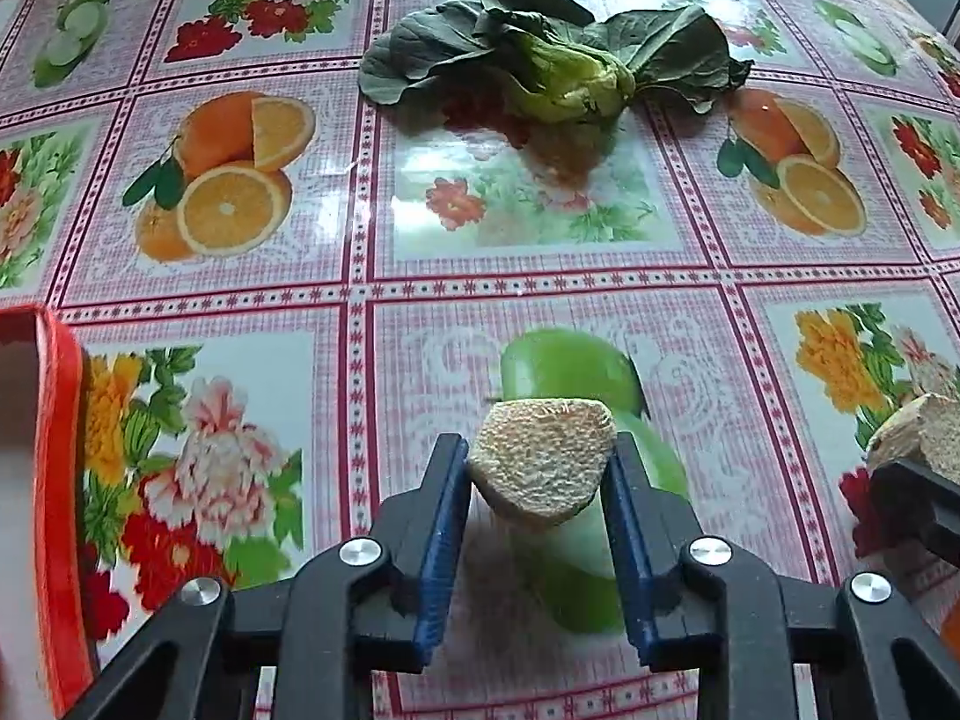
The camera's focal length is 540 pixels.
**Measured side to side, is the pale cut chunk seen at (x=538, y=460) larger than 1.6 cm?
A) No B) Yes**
B)

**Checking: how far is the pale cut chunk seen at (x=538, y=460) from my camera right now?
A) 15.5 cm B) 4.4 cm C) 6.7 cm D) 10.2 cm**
D)

